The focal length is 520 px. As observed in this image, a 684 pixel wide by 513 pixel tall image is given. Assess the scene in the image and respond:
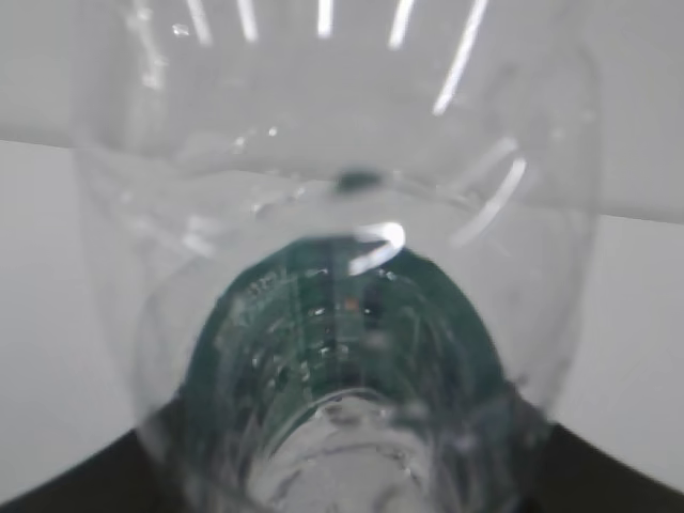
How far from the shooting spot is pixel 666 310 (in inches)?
14.58

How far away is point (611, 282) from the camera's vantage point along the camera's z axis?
0.389 m

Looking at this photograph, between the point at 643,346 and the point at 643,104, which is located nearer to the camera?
the point at 643,346

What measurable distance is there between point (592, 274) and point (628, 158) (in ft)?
0.407

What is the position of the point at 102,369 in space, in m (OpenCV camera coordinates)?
(-0.134, 0.073, 0.293)

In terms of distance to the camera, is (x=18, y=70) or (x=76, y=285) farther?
(x=18, y=70)

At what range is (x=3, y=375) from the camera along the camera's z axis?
0.932 ft

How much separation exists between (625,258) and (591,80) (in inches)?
5.54

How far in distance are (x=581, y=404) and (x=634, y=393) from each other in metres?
0.036

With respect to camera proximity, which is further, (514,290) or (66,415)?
(514,290)

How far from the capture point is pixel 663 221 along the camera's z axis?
19.36 inches

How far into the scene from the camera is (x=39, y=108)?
0.459m

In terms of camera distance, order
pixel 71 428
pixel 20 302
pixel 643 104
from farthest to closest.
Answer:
pixel 643 104
pixel 20 302
pixel 71 428

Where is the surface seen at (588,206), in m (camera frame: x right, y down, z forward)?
(0.208, -0.026, 0.450)

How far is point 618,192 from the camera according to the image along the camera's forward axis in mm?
475

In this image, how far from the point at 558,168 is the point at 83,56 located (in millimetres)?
399

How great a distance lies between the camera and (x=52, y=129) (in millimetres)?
473

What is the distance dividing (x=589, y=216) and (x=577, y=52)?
13.4 cm

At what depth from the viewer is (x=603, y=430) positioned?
0.291m

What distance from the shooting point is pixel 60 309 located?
0.323 metres

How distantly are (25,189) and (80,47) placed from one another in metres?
0.121

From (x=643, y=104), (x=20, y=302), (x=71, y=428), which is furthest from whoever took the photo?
(x=643, y=104)

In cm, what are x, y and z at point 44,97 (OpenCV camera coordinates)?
(-25.6, -11.9, 45.2)
